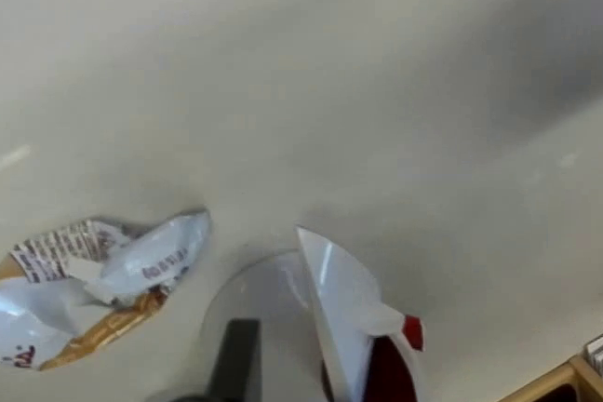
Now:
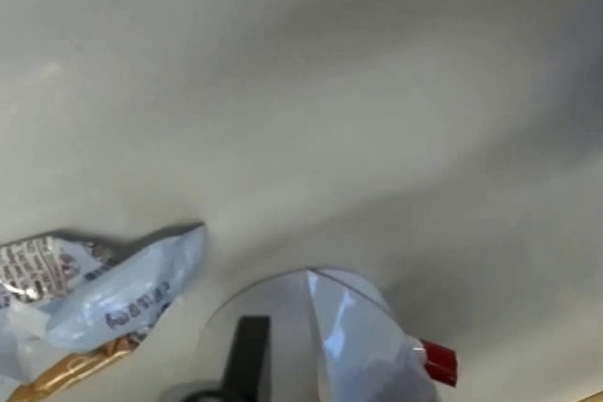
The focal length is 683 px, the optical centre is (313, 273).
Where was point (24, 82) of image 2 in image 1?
[72, 93]
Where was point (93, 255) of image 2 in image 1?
[123, 233]
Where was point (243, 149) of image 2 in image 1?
[236, 145]
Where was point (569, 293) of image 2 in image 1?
[509, 271]
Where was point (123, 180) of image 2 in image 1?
[143, 174]
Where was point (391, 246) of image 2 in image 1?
[357, 229]
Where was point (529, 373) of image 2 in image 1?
[486, 351]
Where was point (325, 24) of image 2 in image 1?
[295, 42]
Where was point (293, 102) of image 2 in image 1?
[274, 105]
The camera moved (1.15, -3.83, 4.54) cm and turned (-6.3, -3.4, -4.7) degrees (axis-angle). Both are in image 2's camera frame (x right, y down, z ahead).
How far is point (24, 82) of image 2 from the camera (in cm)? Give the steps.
Same point in image 1: (72, 93)
Lens distortion: small
Without the rotation = (72, 93) rotated by (6.3, 3.4, 4.7) degrees = (127, -4)
Disparity in x = 127 - 24 = 103 px
Pixels from centre = 127 - 313 = -186 px
Depth = (focal length * move right - pixels from centre * move ahead) / disparity = (683 * 1.15 - (-186) * 4.54) / 103 = (785.45 - (-844.44)) / 103 = 1629.89 / 103 = 15.8 cm
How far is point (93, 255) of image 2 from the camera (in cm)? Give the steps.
Same point in image 1: (123, 233)
Lens distortion: small
Without the rotation = (123, 233) rotated by (6.3, 3.4, 4.7) degrees = (171, 144)
Disparity in y = 144 - 255 = -111 px
Pixels from centre = 144 - 273 = -129 px
Depth = (focal length * move down - pixels from centre * move ahead) / disparity = (683 * (-3.83) - (-129) * 4.54) / (-111) = (-2615.89 - (-585.66)) / (-111) = -2030.23 / (-111) = 18.3 cm
